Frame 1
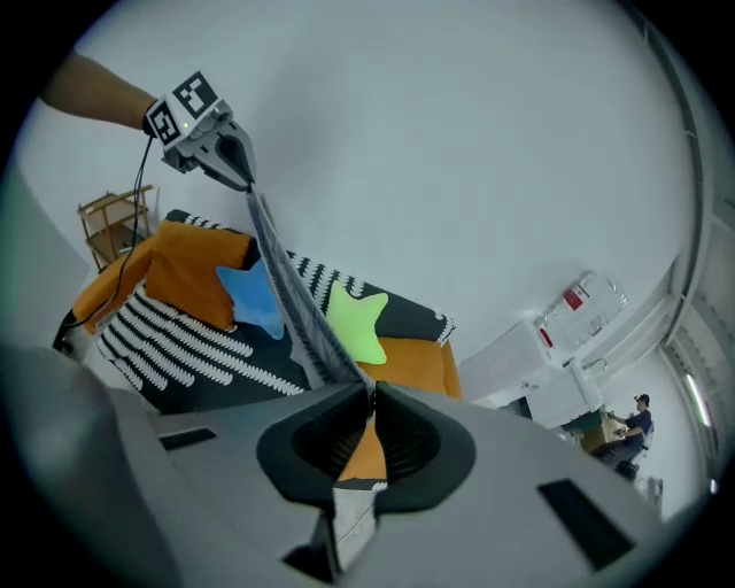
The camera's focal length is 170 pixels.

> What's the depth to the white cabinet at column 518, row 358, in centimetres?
~76.7 centimetres
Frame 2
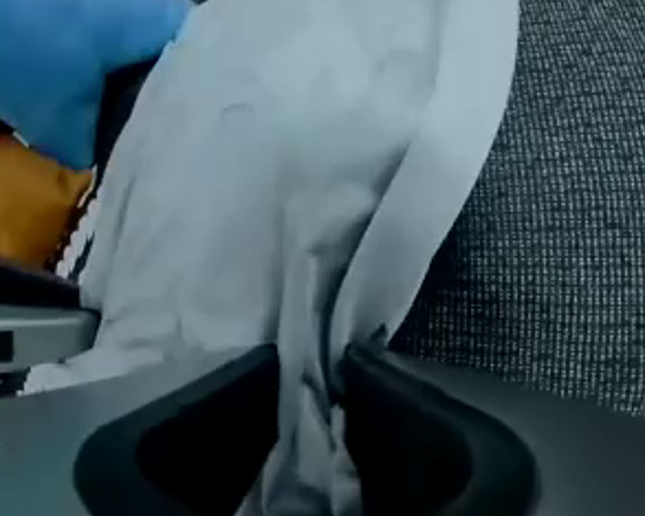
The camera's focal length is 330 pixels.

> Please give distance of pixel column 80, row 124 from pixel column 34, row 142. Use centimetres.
~5.2 centimetres
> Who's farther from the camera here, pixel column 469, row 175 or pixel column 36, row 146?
pixel column 36, row 146
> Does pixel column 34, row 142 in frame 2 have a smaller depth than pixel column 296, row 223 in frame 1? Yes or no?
yes
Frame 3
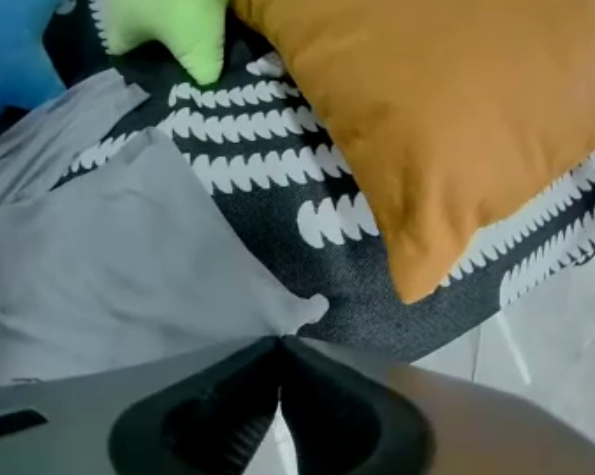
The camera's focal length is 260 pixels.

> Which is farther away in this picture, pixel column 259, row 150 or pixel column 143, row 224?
pixel column 259, row 150
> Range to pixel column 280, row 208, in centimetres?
~27.3 centimetres
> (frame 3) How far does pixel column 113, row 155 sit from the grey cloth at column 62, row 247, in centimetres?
~12.3 centimetres
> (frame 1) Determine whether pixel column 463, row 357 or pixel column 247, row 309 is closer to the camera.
pixel column 247, row 309
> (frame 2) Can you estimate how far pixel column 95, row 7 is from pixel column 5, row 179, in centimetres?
~19.3 centimetres
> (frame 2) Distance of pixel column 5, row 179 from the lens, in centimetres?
~24.7 centimetres
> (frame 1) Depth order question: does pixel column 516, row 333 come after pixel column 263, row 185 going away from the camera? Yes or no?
yes
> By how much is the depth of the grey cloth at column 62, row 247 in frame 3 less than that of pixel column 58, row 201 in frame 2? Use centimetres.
3.8 centimetres
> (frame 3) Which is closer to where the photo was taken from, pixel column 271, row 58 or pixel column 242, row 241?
pixel column 242, row 241
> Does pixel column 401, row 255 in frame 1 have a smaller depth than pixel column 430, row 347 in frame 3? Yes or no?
no
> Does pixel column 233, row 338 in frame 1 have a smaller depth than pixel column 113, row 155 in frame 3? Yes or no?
no
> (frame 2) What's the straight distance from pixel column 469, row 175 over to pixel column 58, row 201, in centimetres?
~35.4 centimetres
